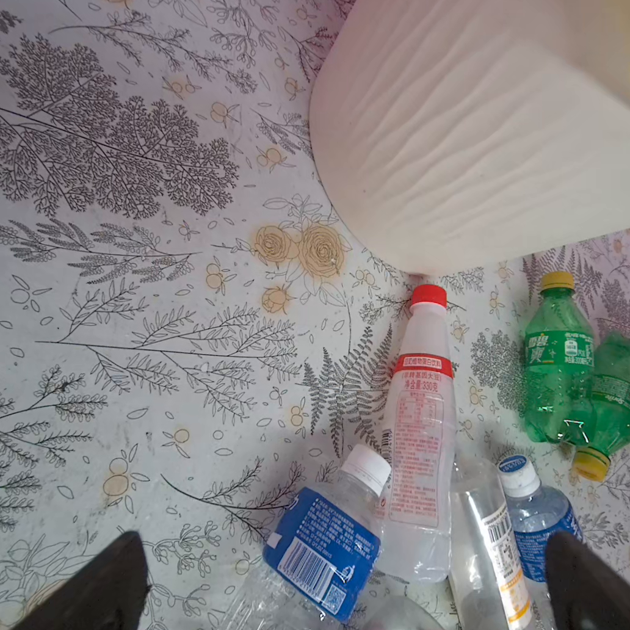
### Tell me, which is farther from the gripper's fingertips: the red cap near (429, 294) or the blue label near (319, 549)?
the red cap

### Determine which of the green bottle near (559, 335) and the red-capped white bottle near (421, 398) is farther from the gripper's fingertips and name it.
the green bottle

